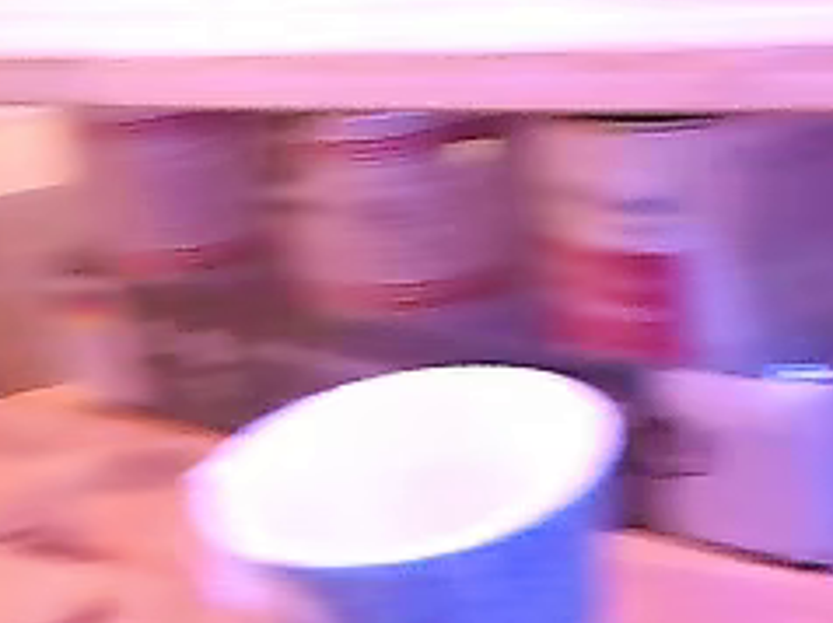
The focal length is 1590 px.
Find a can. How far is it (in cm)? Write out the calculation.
Pixel: (404, 232)
Endpoints: (281, 218), (516, 218)
Apparent size = 516 - 281 = 235 px
Real size ≈ 7.7 cm
Depth = focal length · real size / apparent size = 1590 · 7.7 / 235 = 52.1 cm
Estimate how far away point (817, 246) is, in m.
0.456
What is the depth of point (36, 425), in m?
0.607
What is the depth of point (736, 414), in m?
0.456
